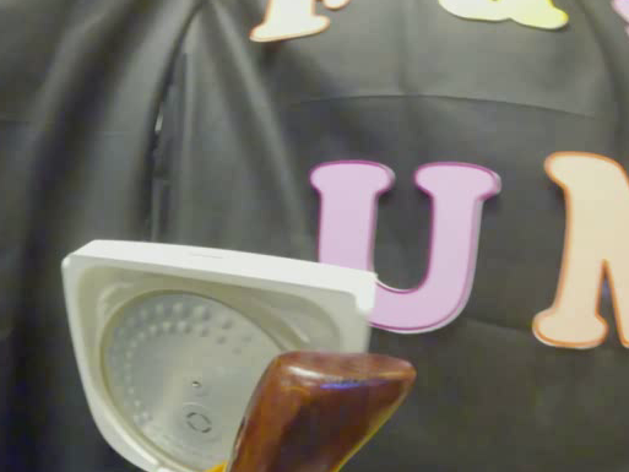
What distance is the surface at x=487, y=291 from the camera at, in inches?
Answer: 22.7 inches.
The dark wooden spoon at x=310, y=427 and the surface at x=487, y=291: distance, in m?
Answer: 0.580 meters.
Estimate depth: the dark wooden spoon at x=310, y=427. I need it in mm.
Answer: 68 millimeters.
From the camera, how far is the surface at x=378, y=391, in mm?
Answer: 71 millimeters.
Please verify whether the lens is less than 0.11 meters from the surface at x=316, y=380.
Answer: Yep.
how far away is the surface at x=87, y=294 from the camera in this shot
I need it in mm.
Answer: 281 millimeters.
